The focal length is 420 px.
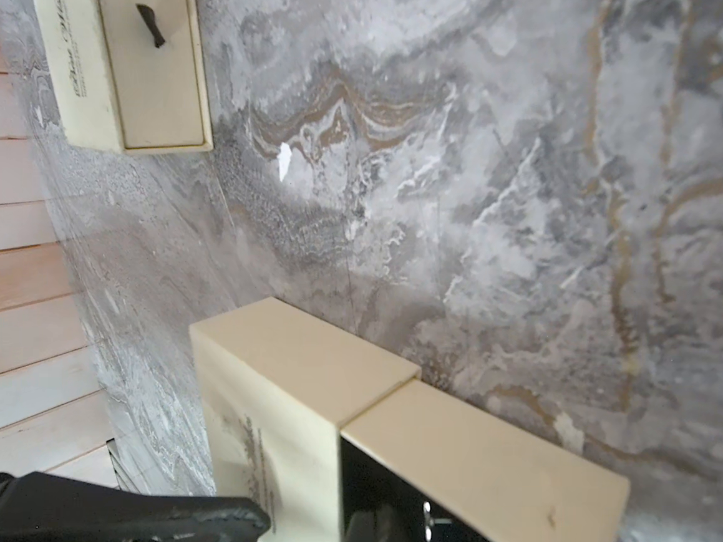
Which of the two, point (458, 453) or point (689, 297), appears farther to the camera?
point (458, 453)

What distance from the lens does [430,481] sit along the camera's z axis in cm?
8.6

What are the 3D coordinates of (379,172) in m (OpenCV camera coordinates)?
(0.005, -0.026, 0.120)

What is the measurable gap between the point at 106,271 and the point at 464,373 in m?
0.351

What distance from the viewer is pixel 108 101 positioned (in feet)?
0.522

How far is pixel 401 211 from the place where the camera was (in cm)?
11.7

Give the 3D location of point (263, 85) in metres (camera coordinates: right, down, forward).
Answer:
(-0.034, -0.059, 0.150)

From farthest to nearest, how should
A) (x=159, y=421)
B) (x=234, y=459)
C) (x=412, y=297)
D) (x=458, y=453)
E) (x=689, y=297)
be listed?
1. (x=159, y=421)
2. (x=234, y=459)
3. (x=412, y=297)
4. (x=458, y=453)
5. (x=689, y=297)

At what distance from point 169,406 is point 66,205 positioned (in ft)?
0.721

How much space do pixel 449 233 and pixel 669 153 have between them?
4.8 cm

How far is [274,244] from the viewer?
6.62 inches

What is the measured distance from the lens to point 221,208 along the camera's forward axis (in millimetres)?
193

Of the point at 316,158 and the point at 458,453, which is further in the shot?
the point at 316,158

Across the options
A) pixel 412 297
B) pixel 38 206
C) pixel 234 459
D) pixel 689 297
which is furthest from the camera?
pixel 38 206

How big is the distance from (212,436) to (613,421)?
0.133 meters

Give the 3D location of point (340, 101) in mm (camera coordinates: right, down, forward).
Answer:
(-6, -46, 125)

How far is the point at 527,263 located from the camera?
0.094m

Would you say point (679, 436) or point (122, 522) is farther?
point (122, 522)

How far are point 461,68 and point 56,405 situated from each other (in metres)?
0.667

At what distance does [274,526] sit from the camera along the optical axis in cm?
13.2

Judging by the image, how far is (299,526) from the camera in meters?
0.120

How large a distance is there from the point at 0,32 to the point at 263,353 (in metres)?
0.510

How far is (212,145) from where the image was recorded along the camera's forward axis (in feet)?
0.607
